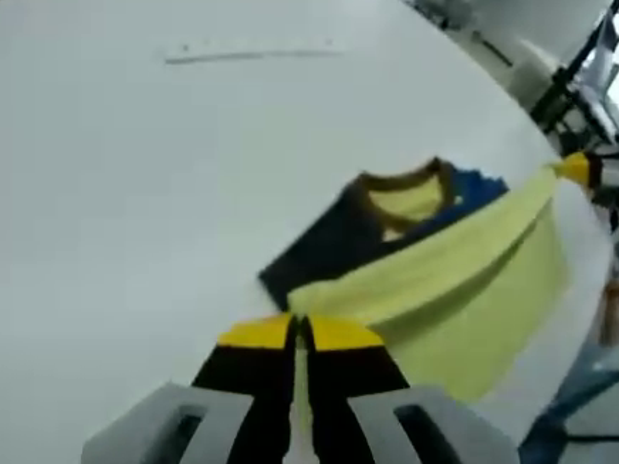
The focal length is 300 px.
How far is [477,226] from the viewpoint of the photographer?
0.24 metres

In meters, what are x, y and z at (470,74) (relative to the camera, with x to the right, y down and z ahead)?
(0.375, -0.342, 0.547)

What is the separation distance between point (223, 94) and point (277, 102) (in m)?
0.06

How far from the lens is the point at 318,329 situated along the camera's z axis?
10.6 centimetres

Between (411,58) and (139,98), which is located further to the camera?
(411,58)

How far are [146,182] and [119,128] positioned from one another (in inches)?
2.97

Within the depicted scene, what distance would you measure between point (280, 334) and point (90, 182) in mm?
214

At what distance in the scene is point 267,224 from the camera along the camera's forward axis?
237 mm

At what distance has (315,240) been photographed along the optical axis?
237 mm

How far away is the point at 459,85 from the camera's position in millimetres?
485

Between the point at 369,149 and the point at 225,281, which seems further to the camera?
the point at 369,149

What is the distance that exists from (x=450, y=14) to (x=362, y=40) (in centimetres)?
305.3

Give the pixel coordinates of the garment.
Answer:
(428,274)

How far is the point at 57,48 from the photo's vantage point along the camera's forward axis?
0.26 metres

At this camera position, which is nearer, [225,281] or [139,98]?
[225,281]

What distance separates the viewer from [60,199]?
188 mm

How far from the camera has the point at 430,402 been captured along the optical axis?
0.207 feet

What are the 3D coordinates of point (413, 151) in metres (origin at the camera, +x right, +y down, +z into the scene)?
(0.125, -0.093, 0.334)
